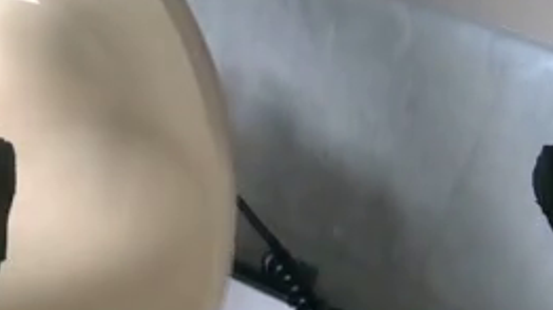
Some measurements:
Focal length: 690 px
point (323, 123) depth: 0.704 m.
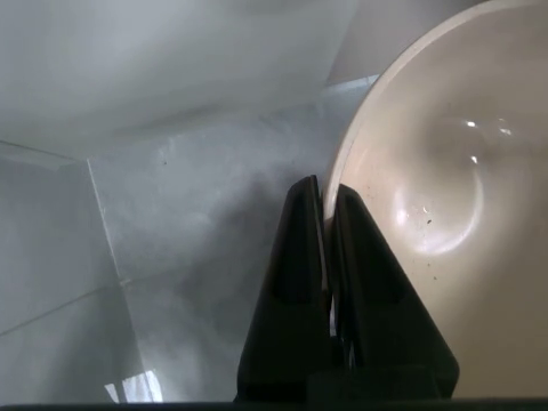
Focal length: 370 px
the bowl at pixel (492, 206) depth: 0.164 m.
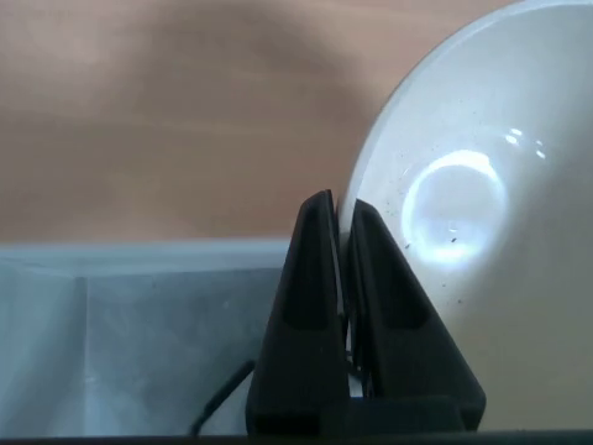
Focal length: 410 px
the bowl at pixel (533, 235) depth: 0.171 m.
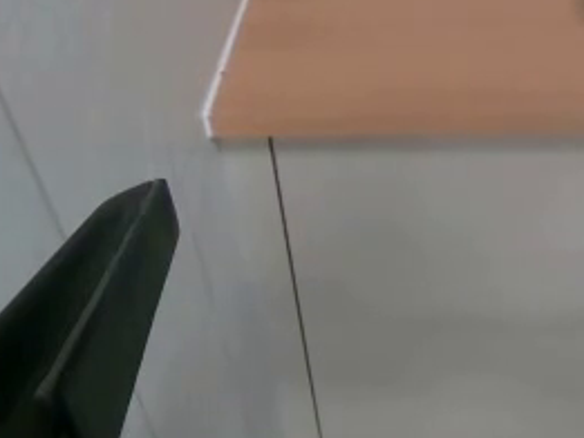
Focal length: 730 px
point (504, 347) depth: 0.570 m.
